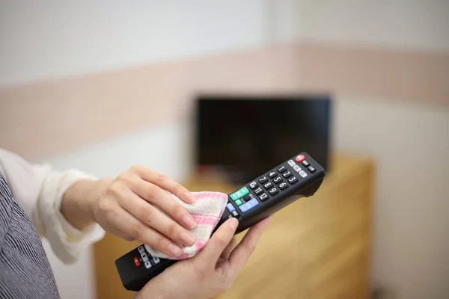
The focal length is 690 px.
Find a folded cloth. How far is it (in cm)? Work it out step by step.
Pixel: (203, 220)
Edges: (170, 259), (220, 192)
Apparent size = √((220 - 170)² + (259 - 192)²) = 84 px
Actual size ≈ 7.2 cm
Depth = focal length × actual size / apparent size = 690 × 7.2 / 84 = 59.1 cm
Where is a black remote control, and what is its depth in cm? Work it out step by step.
Pixel: (239, 208)
Edges: (121, 278), (319, 164)
Apparent size = √((319 - 121)² + (278 - 164)²) = 228 px
Actual size ≈ 20.4 cm
Depth = focal length × actual size / apparent size = 690 × 20.4 / 228 = 61.7 cm
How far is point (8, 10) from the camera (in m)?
0.884
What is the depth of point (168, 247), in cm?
58.6
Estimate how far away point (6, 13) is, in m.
0.882
